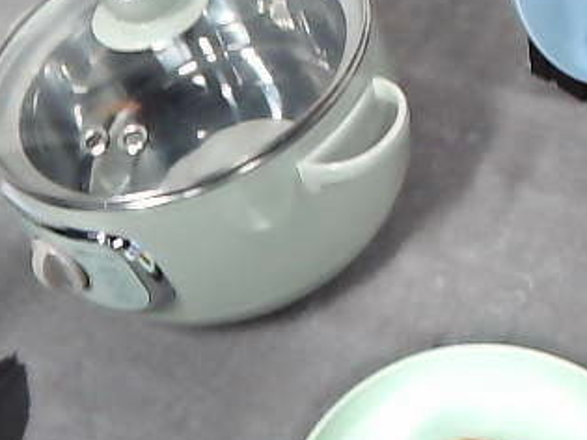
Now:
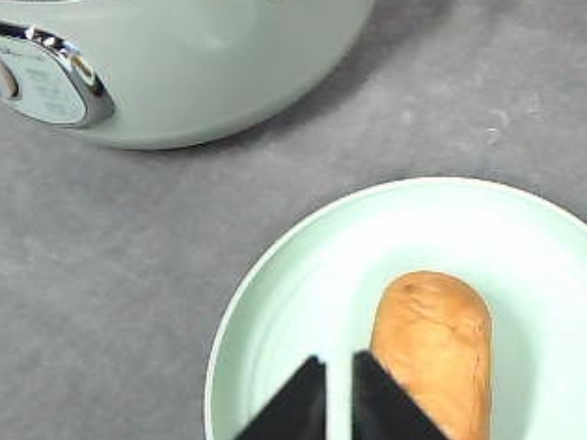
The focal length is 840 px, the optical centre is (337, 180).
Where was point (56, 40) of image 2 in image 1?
[124, 241]
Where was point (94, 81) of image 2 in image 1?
[154, 268]
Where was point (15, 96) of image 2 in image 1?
[86, 287]
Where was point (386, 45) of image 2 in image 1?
[416, 215]
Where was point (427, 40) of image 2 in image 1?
[453, 208]
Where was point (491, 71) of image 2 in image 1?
[513, 237]
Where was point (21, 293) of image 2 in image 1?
out of view
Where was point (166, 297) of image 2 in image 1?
out of view
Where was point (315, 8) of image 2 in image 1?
[351, 196]
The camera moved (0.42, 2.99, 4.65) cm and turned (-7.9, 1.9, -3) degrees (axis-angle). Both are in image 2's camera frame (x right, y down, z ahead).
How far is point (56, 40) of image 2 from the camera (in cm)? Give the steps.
Match in image 1: (124, 241)
Lens distortion: small
Corrected for the turn = (124, 241) rotated by (7.9, -1.9, 3) degrees = (94, 113)
Disparity in y = 113 - 40 = 73 px
Pixels from centre = 113 - 180 = -67 px
Depth = (focal length · move down - pixels from centre · move ahead) / disparity = (840 · 2.99 - (-67) · 4.65) / 73 = (2511.6 - (-311.55)) / 73 = 2823.15 / 73 = 38.7 cm
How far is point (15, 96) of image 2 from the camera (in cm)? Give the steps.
Match in image 1: (86, 287)
Lens distortion: small
Corrected for the turn = (86, 287) rotated by (7.9, -1.9, 3) degrees = (55, 157)
Disparity in y = 157 - 96 = 61 px
Pixels from centre = 157 - 180 = -23 px
Depth = (focal length · move down - pixels from centre · move ahead) / disparity = (840 · 2.99 - (-23) · 4.65) / 61 = (2511.6 - (-106.95)) / 61 = 2618.55 / 61 = 42.9 cm
